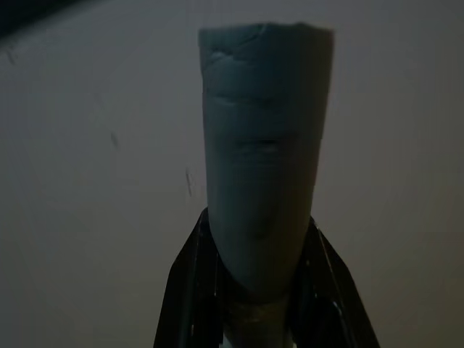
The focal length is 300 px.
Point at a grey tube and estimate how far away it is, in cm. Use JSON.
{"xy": [264, 170], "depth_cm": 5.8}
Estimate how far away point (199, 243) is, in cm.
7.4
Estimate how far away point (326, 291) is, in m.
0.065
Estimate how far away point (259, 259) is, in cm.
6.6
